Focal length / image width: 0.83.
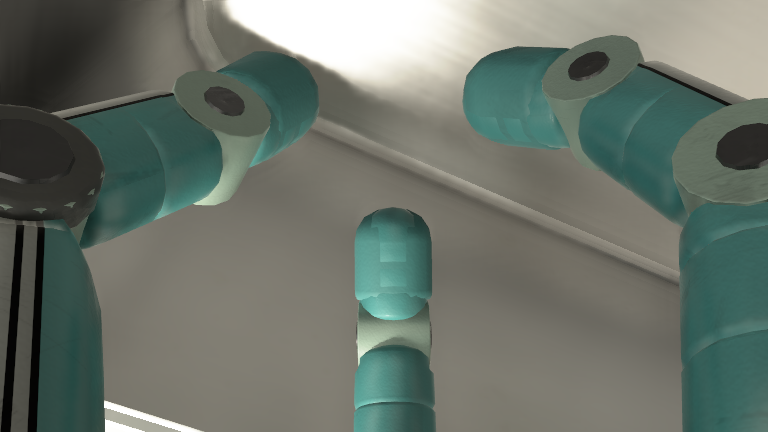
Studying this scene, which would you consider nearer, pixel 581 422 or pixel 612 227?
pixel 581 422

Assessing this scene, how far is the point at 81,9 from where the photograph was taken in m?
0.191

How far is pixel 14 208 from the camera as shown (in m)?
0.069

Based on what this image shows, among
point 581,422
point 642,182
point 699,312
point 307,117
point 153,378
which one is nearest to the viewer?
point 699,312

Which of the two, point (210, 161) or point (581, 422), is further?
point (581, 422)

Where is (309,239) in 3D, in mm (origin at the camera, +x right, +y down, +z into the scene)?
(-29, 9, 248)

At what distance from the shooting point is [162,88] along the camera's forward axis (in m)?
0.257

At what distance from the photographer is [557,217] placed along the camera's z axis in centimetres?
33.0

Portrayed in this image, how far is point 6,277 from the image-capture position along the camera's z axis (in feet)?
0.204

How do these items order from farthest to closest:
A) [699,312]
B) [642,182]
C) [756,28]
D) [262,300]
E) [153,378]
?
[756,28]
[262,300]
[153,378]
[642,182]
[699,312]

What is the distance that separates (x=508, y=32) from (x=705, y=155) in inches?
8.45

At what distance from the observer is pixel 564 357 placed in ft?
0.855

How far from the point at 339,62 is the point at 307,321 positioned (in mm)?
128

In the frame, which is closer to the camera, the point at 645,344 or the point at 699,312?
the point at 699,312

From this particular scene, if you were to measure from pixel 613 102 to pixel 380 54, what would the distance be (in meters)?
0.204

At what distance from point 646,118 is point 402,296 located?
0.230 feet

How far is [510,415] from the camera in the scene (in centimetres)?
22.4

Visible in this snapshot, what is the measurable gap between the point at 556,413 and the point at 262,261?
0.121 meters

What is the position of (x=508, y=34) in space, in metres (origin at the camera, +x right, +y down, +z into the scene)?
(0.054, -0.079, 0.279)

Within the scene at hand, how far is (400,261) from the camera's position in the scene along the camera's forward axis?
14.2 cm

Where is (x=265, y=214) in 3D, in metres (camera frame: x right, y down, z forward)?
(-0.046, -0.001, 0.247)

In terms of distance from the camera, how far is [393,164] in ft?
1.025

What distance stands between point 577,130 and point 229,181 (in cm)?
5.8
